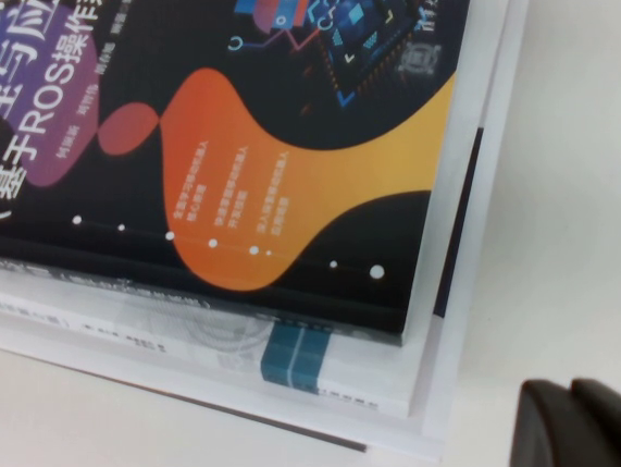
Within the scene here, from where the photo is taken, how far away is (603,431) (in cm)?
9.4

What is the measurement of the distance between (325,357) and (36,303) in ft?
0.370

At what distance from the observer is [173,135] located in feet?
0.837

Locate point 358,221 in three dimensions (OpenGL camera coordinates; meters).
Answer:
(0.017, 0.004, -0.228)

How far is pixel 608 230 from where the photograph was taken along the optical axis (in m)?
0.311

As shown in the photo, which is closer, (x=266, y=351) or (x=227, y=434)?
(x=266, y=351)

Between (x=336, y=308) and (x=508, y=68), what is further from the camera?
(x=508, y=68)

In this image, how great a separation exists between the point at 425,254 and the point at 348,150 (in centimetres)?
4.7

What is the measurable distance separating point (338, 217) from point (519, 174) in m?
0.137

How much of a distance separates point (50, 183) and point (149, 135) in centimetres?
4.2

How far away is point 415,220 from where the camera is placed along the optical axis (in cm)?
22.6

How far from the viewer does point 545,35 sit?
357mm

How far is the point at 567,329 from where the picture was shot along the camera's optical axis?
0.296 meters

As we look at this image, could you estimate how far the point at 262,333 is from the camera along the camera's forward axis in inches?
9.08

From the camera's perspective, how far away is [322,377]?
222 mm

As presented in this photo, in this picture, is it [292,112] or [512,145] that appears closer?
[292,112]

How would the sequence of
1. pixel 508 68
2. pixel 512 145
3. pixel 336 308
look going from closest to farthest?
pixel 336 308, pixel 508 68, pixel 512 145

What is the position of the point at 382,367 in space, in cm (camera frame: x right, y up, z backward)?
(2.4, -4.5, -22.1)

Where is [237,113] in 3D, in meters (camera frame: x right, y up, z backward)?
(-0.028, 0.046, -0.254)

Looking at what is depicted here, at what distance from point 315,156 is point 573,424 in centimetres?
16.0

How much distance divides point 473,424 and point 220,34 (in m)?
0.196

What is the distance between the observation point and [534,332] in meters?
0.298

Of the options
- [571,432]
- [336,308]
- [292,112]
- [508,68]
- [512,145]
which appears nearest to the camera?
[571,432]
